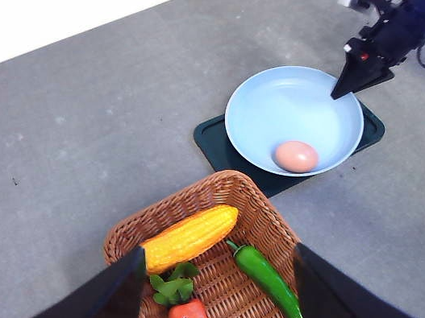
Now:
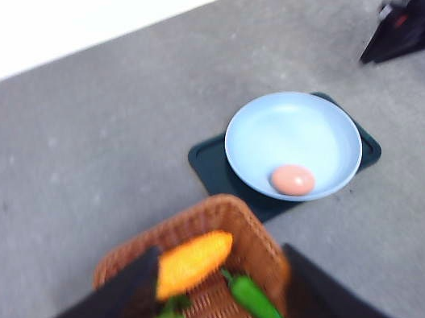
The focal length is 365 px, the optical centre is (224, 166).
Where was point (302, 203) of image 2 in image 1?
[306, 178]
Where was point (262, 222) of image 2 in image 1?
[267, 197]
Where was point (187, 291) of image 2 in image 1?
[194, 259]
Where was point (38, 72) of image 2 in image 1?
[45, 52]
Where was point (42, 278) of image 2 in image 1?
[53, 248]
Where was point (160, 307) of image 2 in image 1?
[168, 274]
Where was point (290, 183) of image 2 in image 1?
[294, 159]
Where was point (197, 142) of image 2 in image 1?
[203, 120]
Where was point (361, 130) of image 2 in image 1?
[365, 109]
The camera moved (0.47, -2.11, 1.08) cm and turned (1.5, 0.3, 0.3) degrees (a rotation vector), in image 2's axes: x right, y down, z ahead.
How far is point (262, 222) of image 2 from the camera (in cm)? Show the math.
In image 1: (267, 197)
Lens distortion: small
Corrected for the turn = (267, 197) rotated by (-1.5, -0.3, -0.3) degrees = (265, 206)
Parallax in y = 206 - 222 = -16 px
Pixels from centre = 206 - 166 = 40 px
Depth = (focal length · move down - pixels from centre · move ahead) / parallax = (365 · (-2.11) - 40 · 1.08) / (-16) = (-770.15 - 43.2) / (-16) = -813.35 / (-16) = 50.8 cm
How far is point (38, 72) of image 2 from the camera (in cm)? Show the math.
In image 1: (45, 52)
Lens distortion: small
Corrected for the turn = (45, 52) rotated by (-1.5, -0.3, -0.3) degrees = (43, 63)
Parallax in y = 63 - 72 = -9 px, too small to triangulate
Depth by eye ≈ 71.9 cm
